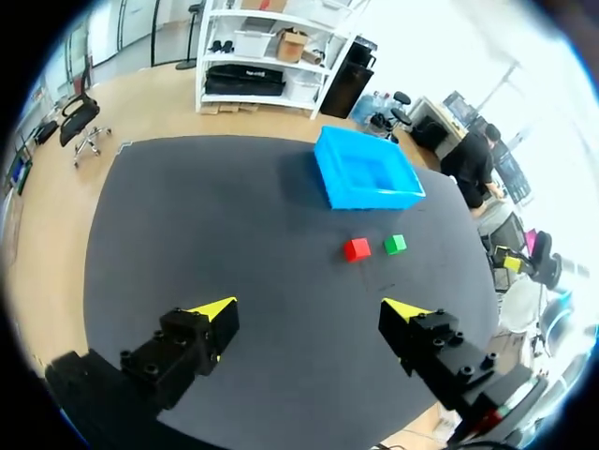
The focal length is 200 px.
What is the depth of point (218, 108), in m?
1.345
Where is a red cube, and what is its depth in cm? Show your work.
Pixel: (357, 248)
Endpoints: (345, 253), (367, 245)
Size in the image = sqrt((367 - 345)^2 + (253 - 245)^2) = 23 px
Actual size ≈ 3.9 cm
Distance from the camera = focal length * actual size / size in the image = 200 * 3.9 / 23 = 33.9 cm
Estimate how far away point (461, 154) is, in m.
1.307
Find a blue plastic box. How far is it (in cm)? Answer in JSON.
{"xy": [367, 171], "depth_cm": 45.1}
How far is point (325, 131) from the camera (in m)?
0.355
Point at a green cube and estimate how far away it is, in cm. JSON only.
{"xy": [396, 246], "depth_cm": 34.7}
